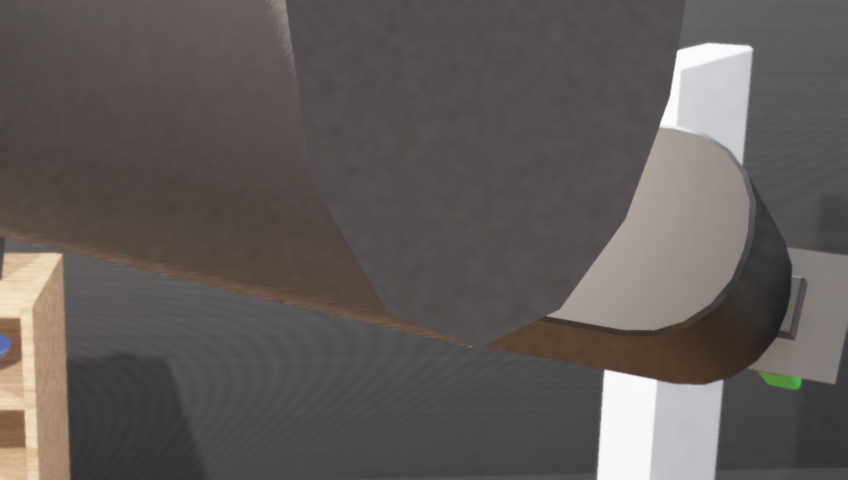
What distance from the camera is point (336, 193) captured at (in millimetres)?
140

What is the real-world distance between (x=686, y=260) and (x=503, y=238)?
105mm

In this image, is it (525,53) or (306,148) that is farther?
(525,53)

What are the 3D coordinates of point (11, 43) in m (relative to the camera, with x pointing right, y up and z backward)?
(-0.049, 0.023, -0.155)

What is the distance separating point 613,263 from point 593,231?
82 mm

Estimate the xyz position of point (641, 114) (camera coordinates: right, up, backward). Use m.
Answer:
(0.034, 0.020, -0.202)

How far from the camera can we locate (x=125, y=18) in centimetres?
14.2

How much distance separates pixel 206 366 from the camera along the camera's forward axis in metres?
2.982

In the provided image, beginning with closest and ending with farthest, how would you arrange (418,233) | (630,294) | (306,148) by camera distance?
1. (306,148)
2. (418,233)
3. (630,294)

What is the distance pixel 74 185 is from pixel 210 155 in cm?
3.1

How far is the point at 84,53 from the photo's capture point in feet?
0.486

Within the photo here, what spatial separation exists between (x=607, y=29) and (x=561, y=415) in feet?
9.804

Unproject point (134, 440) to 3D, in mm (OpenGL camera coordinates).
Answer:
(-671, -465, -3001)

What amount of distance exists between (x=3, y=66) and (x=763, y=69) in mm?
2976

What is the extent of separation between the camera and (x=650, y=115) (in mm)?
205

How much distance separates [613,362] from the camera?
0.300m

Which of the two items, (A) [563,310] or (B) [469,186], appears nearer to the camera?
(B) [469,186]

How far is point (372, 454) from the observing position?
3.086 meters

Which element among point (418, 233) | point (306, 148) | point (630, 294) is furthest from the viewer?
point (630, 294)

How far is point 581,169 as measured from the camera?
18.8 cm

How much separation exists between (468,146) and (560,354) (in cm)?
15.6

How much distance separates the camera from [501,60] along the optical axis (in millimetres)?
164
